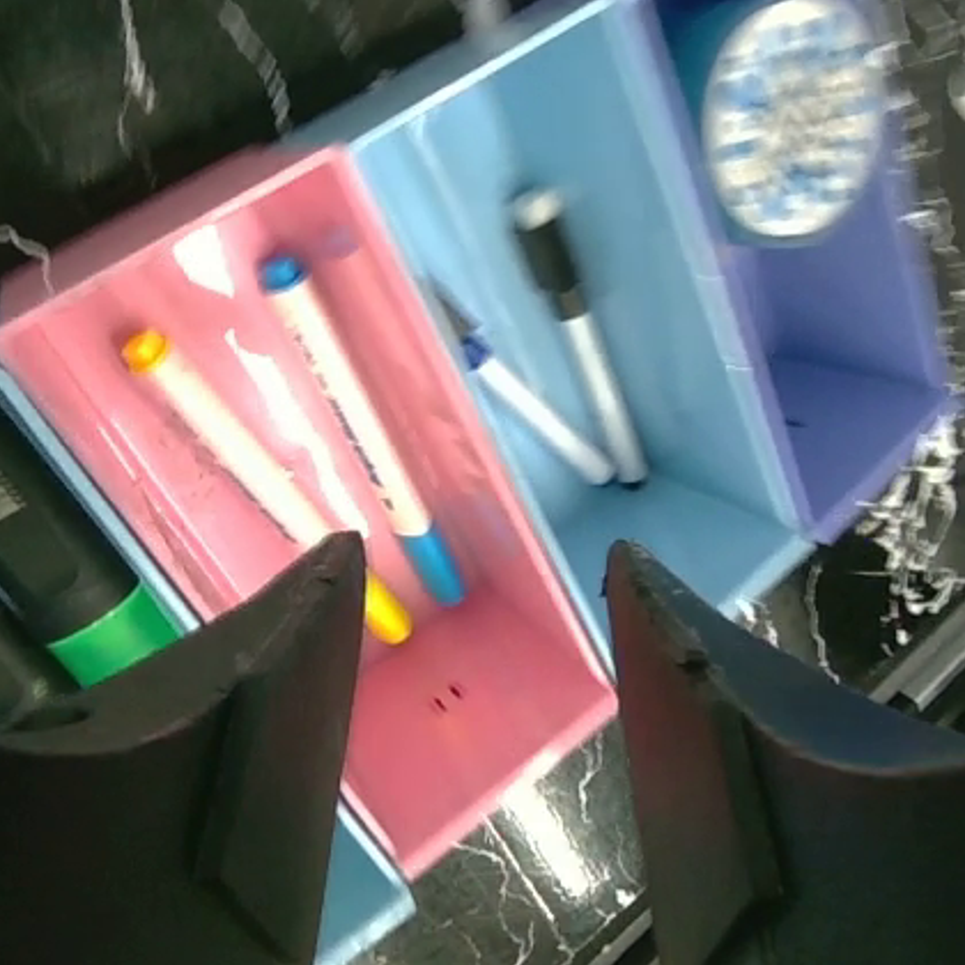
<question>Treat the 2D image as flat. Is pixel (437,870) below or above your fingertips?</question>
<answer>Below.</answer>
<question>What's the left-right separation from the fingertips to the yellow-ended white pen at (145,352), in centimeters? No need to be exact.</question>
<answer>Left by 9 cm.</answer>
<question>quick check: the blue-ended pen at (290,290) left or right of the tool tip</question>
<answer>Left.</answer>
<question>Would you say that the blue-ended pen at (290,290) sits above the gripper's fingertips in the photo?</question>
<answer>Yes.</answer>
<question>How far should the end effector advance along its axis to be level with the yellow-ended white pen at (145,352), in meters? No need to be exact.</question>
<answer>0.08 m.</answer>
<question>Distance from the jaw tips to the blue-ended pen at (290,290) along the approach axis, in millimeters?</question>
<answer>101 mm.</answer>
